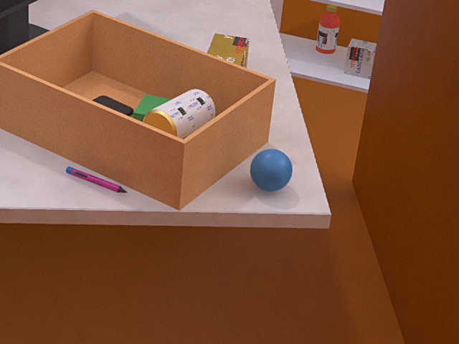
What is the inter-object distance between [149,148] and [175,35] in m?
0.565

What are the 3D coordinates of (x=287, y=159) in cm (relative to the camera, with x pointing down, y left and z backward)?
(-1.9, -9.1, -169.1)

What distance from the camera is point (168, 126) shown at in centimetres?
170.4

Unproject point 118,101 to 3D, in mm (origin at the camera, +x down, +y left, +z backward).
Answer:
(-123, 193, -1902)

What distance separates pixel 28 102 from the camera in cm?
173.3

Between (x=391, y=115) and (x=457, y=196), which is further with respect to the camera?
(x=391, y=115)

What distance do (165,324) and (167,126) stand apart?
31.42 inches

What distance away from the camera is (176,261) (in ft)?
8.460

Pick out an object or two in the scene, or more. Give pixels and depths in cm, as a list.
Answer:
- marker (95, 180): 168.2 cm

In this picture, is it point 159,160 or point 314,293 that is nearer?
point 159,160

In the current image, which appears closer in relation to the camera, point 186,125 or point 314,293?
point 186,125

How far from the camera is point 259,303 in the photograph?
8.133 ft

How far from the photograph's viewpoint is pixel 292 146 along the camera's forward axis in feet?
6.014

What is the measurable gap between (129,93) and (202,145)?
1.108 ft

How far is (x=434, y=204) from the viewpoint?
2220 millimetres

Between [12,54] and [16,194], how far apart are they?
0.260 meters

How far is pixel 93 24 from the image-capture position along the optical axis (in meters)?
1.933

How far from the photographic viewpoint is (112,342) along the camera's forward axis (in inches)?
91.62
